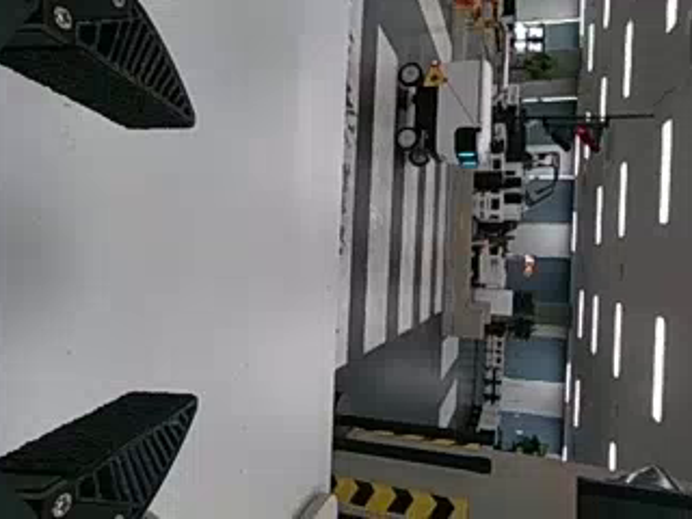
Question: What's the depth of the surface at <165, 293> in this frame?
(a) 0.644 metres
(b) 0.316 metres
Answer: b

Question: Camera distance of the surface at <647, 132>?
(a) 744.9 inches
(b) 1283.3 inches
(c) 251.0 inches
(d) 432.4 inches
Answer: c

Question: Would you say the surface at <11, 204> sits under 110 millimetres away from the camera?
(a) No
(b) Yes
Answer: a

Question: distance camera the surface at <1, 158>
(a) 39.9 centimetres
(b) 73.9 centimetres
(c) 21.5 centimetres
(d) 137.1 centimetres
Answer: c

